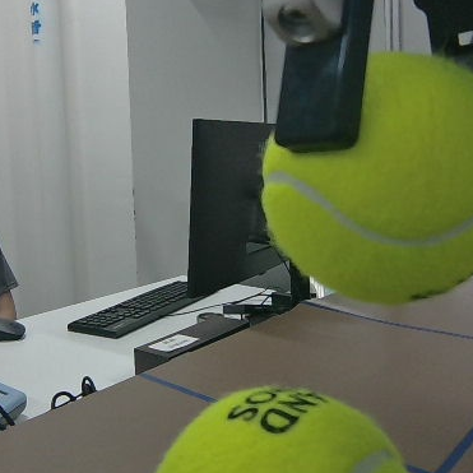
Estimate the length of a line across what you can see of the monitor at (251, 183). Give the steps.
Actual span ≈ 31.4 cm
Edge pixels: (248, 278), (253, 122)
Apparent span = √((253 − 248)² + (278 − 122)²) = 156 px
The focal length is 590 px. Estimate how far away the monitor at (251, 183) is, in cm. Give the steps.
Depth = focal length × actual span / apparent span = 590 × 31.4 / 156 = 118.8 cm
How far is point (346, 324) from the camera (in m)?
0.97
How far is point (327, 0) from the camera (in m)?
0.15
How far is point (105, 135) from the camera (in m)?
2.50
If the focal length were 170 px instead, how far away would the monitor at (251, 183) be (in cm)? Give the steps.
Depth = focal length × actual span / apparent span = 170 × 31.4 / 156 = 34.2 cm
